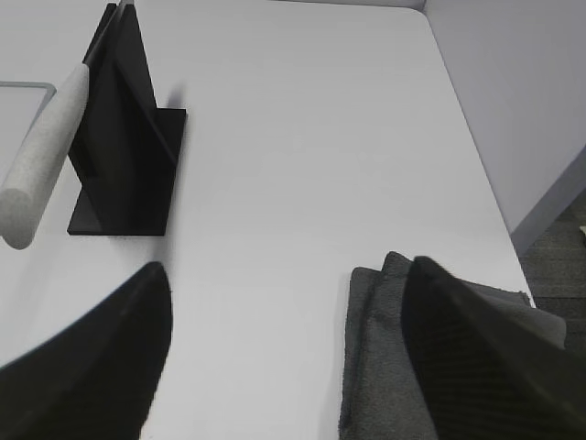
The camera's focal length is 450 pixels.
Along the camera's viewing axis, the surface at x=315, y=186 is 0.428m out.
In this image, the depth of the surface at x=399, y=367 is roughly 0.316m.
The surface at x=199, y=422 lies at a distance from the surface at x=311, y=234 of about 0.170m.
Ranking the surface at x=158, y=170 and the surface at x=349, y=307 by depth, the farther comes out as the surface at x=158, y=170.
